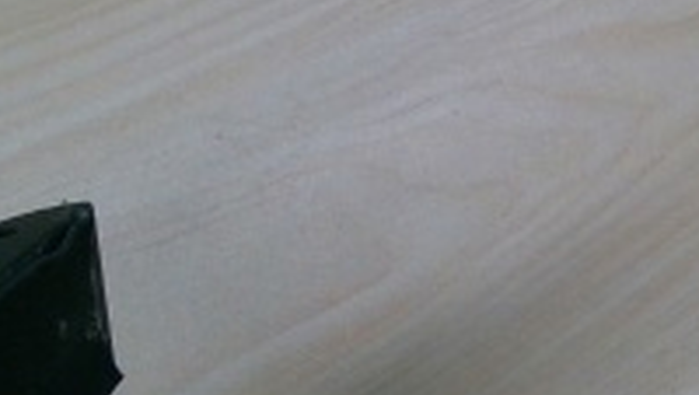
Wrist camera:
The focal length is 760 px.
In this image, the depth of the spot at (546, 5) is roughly 17.8 cm.
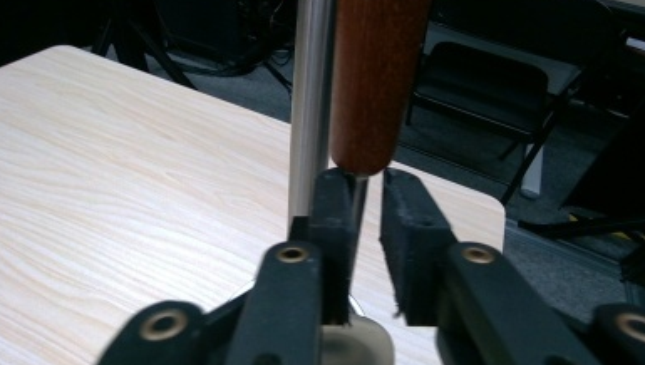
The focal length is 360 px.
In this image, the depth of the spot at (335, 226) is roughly 7.9 cm.
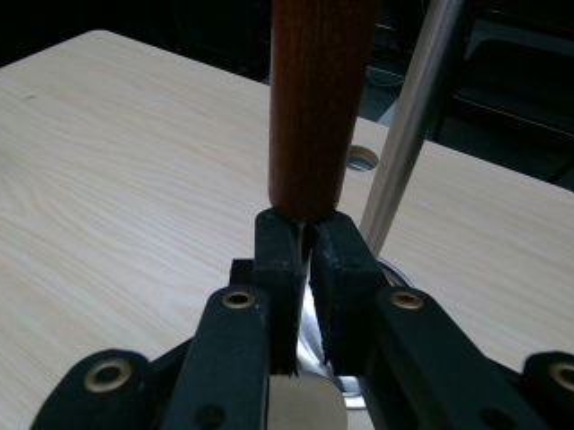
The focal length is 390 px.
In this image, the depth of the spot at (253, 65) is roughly 161.2 cm.
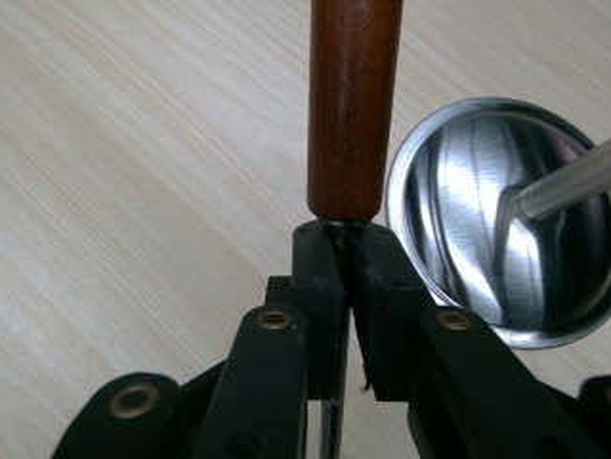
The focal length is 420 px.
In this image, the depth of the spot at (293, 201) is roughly 22.7 cm.
